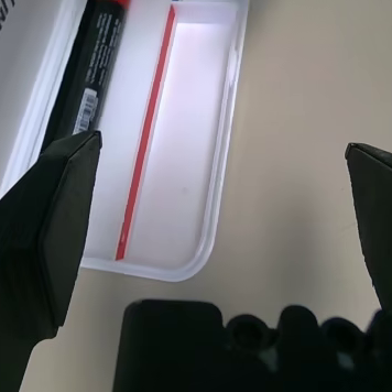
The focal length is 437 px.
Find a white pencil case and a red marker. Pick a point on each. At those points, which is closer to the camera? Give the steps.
White pencil case: pixel (206, 232), depth ~ 18.7 cm
Red marker: pixel (99, 35), depth ~ 22.4 cm
Comparison: 18.7 < 22.4
Closer to the camera: white pencil case
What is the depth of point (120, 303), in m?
0.18
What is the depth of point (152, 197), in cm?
19.8
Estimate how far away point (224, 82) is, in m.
0.21
